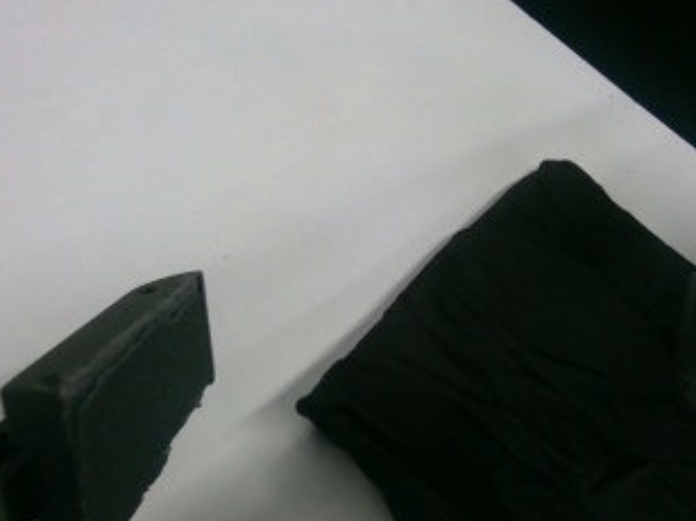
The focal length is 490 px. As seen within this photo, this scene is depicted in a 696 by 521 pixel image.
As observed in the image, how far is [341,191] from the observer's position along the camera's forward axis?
0.206 meters

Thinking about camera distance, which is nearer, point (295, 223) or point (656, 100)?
point (295, 223)

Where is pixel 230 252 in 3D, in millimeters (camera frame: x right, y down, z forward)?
(-39, -3, 169)

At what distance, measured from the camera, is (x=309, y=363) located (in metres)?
0.154

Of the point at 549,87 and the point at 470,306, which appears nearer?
the point at 470,306

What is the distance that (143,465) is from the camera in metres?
0.072

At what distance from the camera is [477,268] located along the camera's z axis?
0.197 meters

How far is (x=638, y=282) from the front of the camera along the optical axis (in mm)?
220

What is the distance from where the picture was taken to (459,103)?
285mm

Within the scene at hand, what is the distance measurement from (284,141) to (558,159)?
16.9 centimetres

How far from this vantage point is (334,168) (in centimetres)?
21.3

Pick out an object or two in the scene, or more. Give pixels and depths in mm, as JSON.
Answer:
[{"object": "cloth", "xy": [531, 361], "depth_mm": 175}]

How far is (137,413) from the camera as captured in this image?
0.070 meters

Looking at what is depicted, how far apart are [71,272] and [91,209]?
0.97 inches

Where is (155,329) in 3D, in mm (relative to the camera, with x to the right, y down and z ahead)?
(-27, 10, 73)

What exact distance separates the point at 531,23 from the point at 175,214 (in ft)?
1.272

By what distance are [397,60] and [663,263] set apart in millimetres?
187

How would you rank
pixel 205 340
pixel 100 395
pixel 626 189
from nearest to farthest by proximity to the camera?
pixel 100 395
pixel 205 340
pixel 626 189
